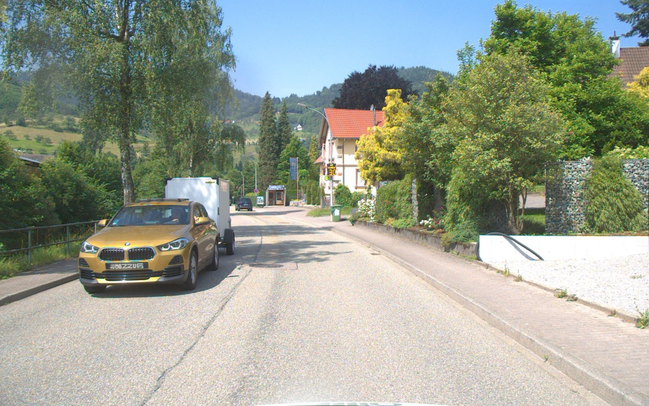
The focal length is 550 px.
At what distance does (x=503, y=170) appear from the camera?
11.8 meters

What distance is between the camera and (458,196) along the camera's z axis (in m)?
14.9

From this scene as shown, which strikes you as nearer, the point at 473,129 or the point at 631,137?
the point at 473,129

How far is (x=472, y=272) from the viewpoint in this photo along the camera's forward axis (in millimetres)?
10752

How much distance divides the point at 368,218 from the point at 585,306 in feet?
66.3

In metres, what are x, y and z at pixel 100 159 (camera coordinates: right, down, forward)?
(-24.54, -4.05, 58.49)

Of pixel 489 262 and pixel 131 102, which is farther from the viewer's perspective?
pixel 131 102

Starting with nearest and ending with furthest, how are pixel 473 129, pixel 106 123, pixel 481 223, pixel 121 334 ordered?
pixel 121 334
pixel 473 129
pixel 481 223
pixel 106 123

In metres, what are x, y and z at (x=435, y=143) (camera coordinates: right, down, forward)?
(3.27, -1.66, 16.93)

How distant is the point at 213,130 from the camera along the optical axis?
52363 mm

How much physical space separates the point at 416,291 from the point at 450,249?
207 inches

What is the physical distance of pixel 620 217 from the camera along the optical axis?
1275cm

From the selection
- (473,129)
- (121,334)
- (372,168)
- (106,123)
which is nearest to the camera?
(121,334)

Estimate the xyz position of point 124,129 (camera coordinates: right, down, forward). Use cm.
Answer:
(-784, -255, 2086)

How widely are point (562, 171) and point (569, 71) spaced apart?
1014cm

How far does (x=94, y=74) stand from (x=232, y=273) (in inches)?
440

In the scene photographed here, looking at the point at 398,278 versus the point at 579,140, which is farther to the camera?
the point at 579,140

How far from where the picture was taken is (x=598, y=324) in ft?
20.4

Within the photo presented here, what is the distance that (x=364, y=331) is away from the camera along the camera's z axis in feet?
21.3

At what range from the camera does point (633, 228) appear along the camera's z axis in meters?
12.9

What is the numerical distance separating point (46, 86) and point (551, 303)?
20.6 meters

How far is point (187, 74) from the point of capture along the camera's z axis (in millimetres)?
21494

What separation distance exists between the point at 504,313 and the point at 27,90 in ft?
67.3
